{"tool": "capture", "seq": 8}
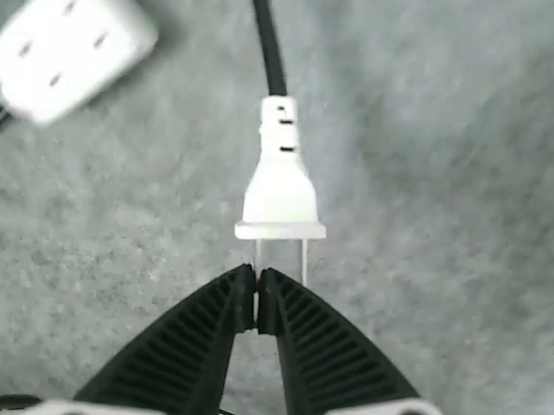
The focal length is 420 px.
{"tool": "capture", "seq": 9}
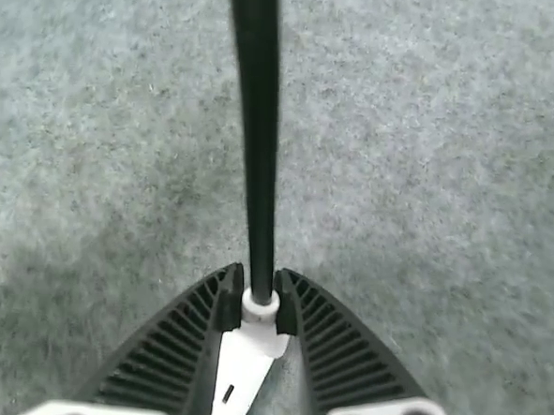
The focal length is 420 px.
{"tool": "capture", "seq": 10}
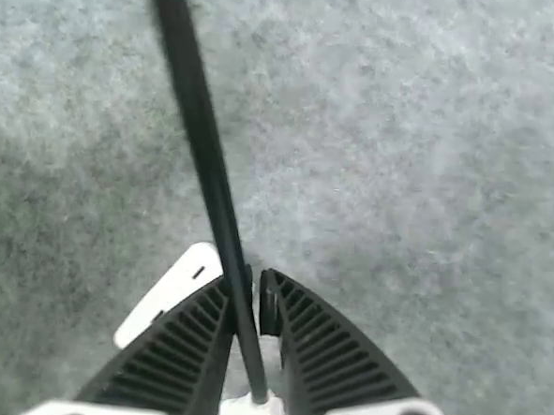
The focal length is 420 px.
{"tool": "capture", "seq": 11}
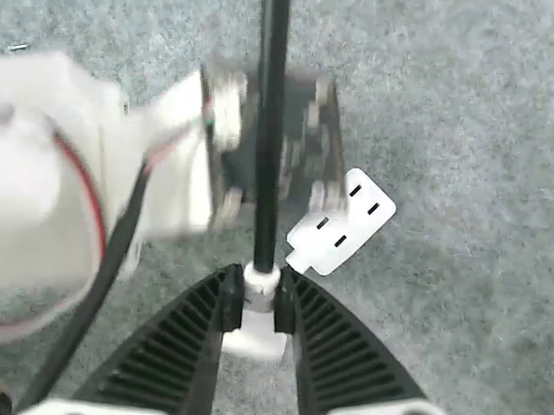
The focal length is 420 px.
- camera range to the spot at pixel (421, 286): 8.5 in
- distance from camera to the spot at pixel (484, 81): 8.7 in
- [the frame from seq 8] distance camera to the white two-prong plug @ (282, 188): 4.8 in
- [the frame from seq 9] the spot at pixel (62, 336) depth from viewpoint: 7.2 in
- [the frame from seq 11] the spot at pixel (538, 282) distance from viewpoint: 8.5 in
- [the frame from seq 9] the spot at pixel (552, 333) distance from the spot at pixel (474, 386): 1.5 in
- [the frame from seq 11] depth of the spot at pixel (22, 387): 8.5 in
